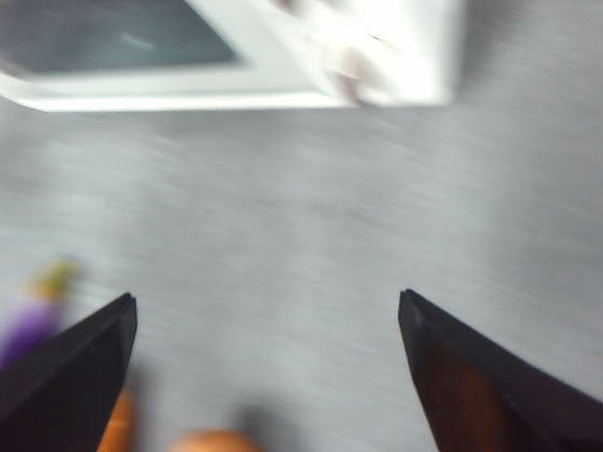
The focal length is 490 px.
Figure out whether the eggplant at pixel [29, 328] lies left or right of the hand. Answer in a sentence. Measured against the claw, the eggplant at pixel [29, 328] lies left.
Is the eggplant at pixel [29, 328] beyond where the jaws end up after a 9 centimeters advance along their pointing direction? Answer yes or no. yes
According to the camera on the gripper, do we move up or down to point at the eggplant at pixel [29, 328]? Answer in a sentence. To face the eggplant at pixel [29, 328] head-on, the arm should shift in its camera frame down.
